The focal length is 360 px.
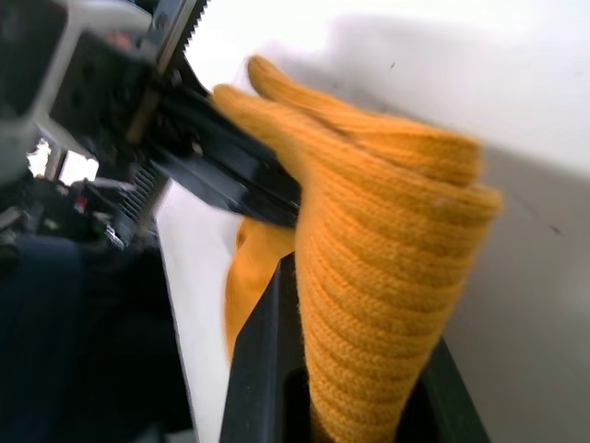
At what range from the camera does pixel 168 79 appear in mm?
130

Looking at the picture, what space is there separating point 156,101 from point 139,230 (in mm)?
58

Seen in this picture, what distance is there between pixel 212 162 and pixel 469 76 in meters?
0.085

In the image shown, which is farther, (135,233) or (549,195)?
(135,233)

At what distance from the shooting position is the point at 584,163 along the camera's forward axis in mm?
80

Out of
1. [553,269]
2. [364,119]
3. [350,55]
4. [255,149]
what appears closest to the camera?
[364,119]

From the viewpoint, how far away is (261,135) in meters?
0.087

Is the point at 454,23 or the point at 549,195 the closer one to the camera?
the point at 549,195

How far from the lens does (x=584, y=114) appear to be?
8.2 centimetres

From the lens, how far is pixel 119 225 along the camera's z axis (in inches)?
6.23

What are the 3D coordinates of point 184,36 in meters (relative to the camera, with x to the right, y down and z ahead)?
(-0.039, -0.064, 0.126)

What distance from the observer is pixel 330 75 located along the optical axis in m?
0.158

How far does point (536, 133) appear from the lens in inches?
3.50

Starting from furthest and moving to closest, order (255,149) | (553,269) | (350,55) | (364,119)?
(350,55), (255,149), (553,269), (364,119)

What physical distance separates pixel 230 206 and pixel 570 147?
94 millimetres

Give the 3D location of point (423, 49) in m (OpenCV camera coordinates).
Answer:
(0.044, -0.057, 0.121)

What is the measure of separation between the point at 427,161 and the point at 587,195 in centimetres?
5.1

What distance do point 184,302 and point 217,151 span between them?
0.441 feet

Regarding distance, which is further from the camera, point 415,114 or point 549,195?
point 415,114

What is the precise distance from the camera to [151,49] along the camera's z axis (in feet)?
0.407

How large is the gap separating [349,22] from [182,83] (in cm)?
7.8

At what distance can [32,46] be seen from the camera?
0.118m

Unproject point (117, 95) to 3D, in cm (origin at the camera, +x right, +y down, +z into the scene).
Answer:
(-6.2, -4.3, 12.5)
